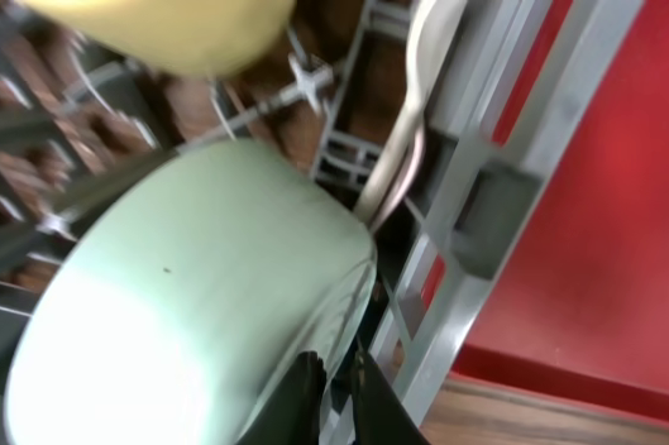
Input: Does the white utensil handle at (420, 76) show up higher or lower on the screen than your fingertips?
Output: In the photo, the white utensil handle at (420, 76) appears higher than the fingertips.
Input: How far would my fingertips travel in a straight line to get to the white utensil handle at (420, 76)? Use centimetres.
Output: I'd put it at 9.5 centimetres.
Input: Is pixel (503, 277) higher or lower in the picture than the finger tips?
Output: Pixel (503, 277) is higher in the picture.
